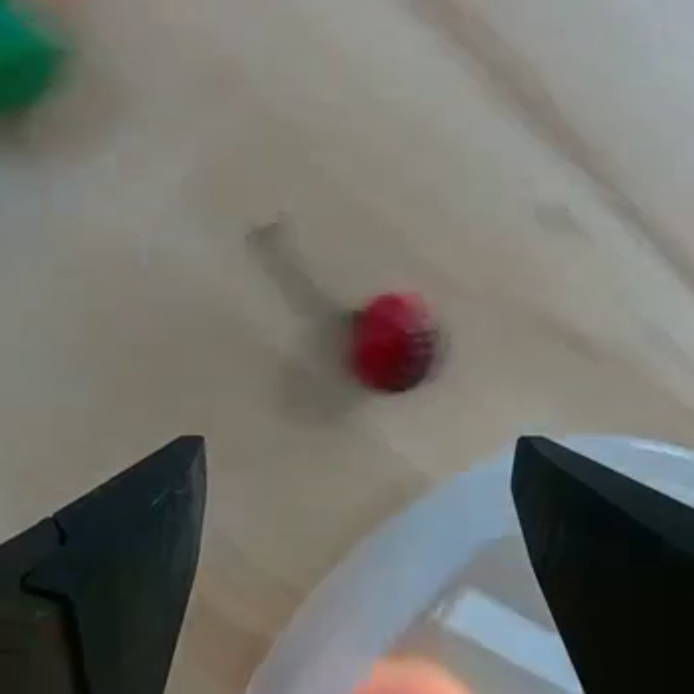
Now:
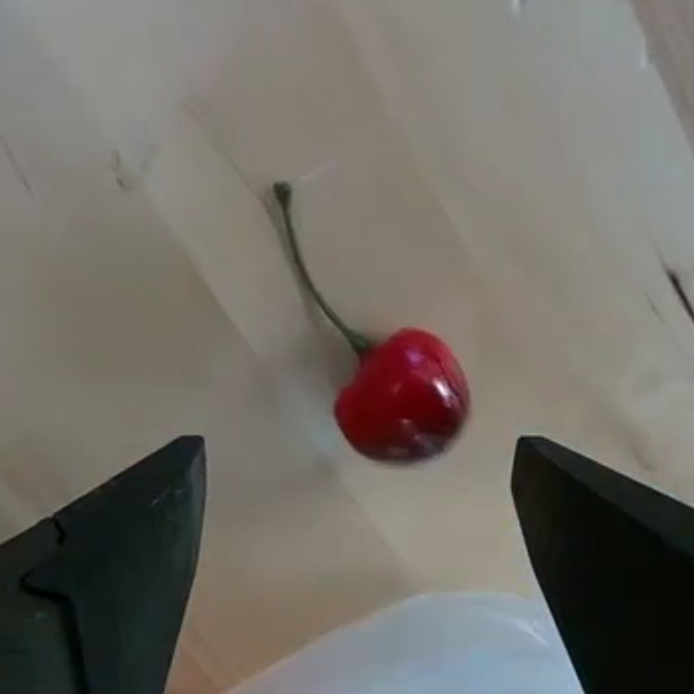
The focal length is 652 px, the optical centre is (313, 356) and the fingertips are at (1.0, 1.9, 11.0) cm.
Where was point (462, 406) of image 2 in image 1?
[440, 340]
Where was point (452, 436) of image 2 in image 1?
[438, 363]
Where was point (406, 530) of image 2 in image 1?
[421, 444]
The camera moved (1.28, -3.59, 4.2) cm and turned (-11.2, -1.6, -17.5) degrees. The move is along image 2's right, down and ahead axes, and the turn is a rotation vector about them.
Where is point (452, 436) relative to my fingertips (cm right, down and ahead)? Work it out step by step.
In image 1: (438, 363)
Lens distortion: small
Corrected for the turn = (438, 363) rotated by (11.2, 1.6, 17.5) degrees = (470, 277)
Parallax in y = 277 - 436 = -159 px
Pixels from centre = 277 - 356 = -79 px
Depth = (focal length * move down - pixels from centre * move ahead) / parallax = (652 * (-3.59) - (-79) * 4.2) / (-159) = (-2340.68 - (-331.8)) / (-159) = -2008.88 / (-159) = 12.6 cm
Right of the camera = (x - centre x) * depth / focal length = (452 - 313) * 12.6 / 652 = 2.7 cm
Down from the camera = (y - centre y) * depth / focal length = (436 - 356) * 12.6 / 652 = 1.5 cm
Offset = (right, down, depth) - fingertips = (2.7, 1.5, 12.6) - (1.0, 1.9, 11.0) = (1.7, -0.4, 1.6) cm
Between the fingers? no
